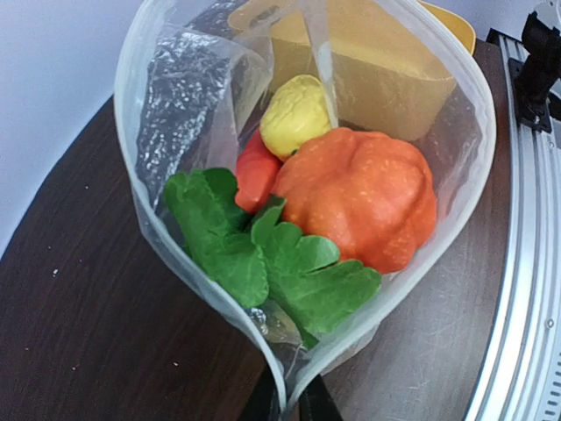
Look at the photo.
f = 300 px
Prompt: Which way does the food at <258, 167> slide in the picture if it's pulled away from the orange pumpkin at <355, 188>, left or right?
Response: left

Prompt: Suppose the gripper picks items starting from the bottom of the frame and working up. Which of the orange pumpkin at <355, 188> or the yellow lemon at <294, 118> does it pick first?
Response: the orange pumpkin

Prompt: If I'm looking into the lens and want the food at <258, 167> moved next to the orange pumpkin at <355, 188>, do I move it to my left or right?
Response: left

